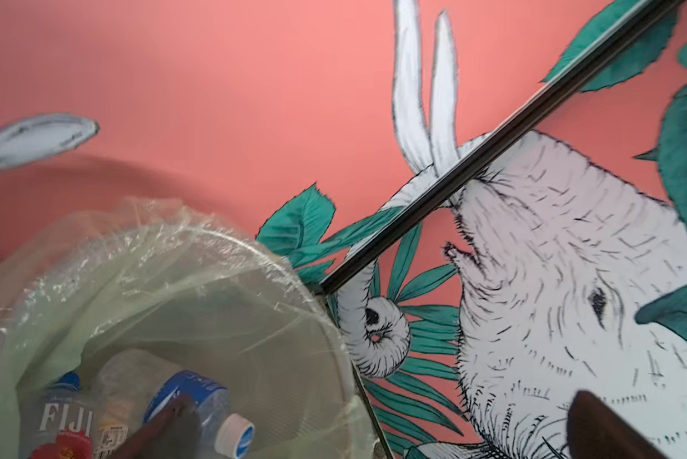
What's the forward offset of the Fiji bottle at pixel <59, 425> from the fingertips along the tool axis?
Approx. 12.7 cm
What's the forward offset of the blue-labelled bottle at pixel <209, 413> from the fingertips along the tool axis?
Approx. 17.2 cm
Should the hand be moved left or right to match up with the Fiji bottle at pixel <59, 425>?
Left
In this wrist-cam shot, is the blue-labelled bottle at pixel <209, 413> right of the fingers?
No
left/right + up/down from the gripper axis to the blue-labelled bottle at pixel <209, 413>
15.8 cm to the left, 24.1 cm down
